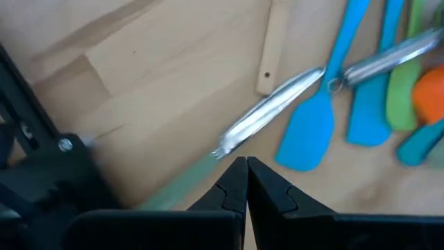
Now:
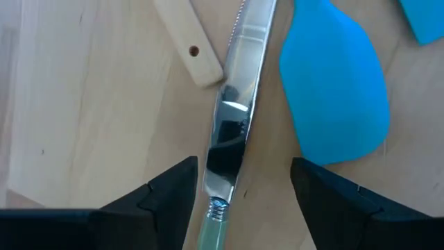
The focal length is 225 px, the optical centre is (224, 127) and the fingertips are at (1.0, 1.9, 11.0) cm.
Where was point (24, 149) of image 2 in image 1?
[123, 42]
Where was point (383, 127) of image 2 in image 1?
[315, 164]
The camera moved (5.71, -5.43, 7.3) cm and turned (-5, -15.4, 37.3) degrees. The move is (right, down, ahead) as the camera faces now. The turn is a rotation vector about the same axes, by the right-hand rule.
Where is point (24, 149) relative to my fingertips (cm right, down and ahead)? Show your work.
In image 1: (123, 42)
Lens distortion: small
Without the rotation = (123, 42) rotated by (5, 15.4, -37.3) degrees = (151, 85)
Disparity in x = 151 - 24 = 127 px
Pixels from centre = 151 - 224 = -73 px
Depth = (focal length * move right - pixels from centre * move ahead) / disparity = (225 * 5.71 - (-73) * 7.3) / 127 = (1284.75 - (-532.9)) / 127 = 1817.65 / 127 = 14.3 cm
Right of the camera = (x - centre x) * depth / focal length = (24 - 224) * 14.3 / 225 = -12.7 cm
Down from the camera = (y - centre y) * depth / focal length = (149 - 127) * 14.3 / 225 = 1.4 cm
Offset = (right, down, depth) - fingertips = (-12.7, 1.4, 14.3) - (1.0, 1.9, 11.0) = (-13.7, -0.5, 3.3) cm
Between the fingers? no
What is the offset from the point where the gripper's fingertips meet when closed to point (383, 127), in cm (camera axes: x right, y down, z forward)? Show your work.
In image 1: (315, 164)
Lens distortion: small
Without the rotation = (315, 164) rotated by (5, 15.4, -37.3) degrees = (390, 55)
Disparity in y = 55 - 127 = -72 px
Pixels from centre = 55 - 127 = -72 px
Depth = (focal length * move down - pixels from centre * move ahead) / disparity = (225 * (-5.43) - (-72) * 7.3) / (-72) = (-1221.75 - (-525.6)) / (-72) = -696.15 / (-72) = 9.7 cm
Right of the camera = (x - centre x) * depth / focal length = (383 - 224) * 9.7 / 225 = 6.9 cm
Down from the camera = (y - centre y) * depth / focal length = (127 - 127) * 9.7 / 225 = 0.0 cm
Offset = (right, down, depth) - fingertips = (6.9, 0.0, 9.7) - (1.0, 1.9, 11.0) = (5.9, -1.9, -1.3) cm
Between the fingers? no
